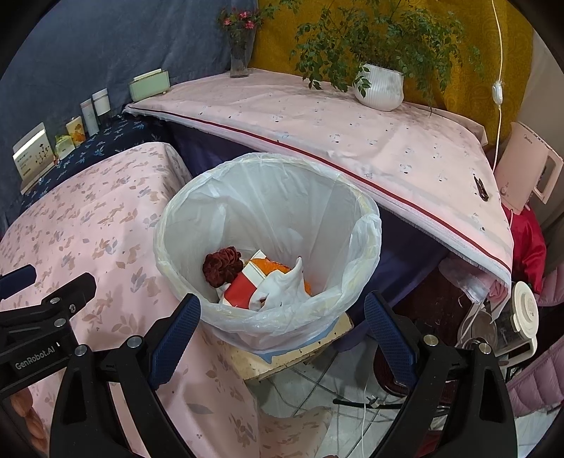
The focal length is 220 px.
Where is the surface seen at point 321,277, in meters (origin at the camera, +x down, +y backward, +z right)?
(0.071, -0.379, 0.067)

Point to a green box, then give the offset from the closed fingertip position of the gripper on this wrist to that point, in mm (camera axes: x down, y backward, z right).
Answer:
(148,83), offset (-704, -505, -590)

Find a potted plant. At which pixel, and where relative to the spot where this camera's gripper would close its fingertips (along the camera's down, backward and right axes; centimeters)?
[382, 86], offset (-45.8, -32.8, 27.6)

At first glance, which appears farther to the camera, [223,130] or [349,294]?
[223,130]

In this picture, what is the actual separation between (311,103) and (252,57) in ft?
2.736

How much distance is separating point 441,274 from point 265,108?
59.9cm

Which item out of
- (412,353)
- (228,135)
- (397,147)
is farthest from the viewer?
(228,135)

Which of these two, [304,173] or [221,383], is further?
[304,173]

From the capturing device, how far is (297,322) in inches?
5.98

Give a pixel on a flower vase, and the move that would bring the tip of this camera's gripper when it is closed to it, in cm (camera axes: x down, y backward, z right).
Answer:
(240, 57), offset (-95.7, -69.1, -22.2)

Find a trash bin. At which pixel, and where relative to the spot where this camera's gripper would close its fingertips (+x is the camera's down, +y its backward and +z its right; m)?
[197,226], offset (-0.052, -0.166, -0.123)

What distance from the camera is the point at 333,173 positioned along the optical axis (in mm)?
286

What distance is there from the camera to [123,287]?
18.1 centimetres

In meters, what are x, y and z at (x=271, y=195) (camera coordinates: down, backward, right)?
(-0.069, -0.359, -0.020)

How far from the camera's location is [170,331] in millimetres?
75

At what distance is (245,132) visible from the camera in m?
0.359

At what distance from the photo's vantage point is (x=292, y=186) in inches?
13.50

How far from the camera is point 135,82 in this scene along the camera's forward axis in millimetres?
591

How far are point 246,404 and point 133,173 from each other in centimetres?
40.6

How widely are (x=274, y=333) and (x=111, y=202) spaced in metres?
0.325

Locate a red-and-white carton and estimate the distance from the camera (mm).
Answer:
[246,283], 325 mm

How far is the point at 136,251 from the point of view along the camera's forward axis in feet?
0.686
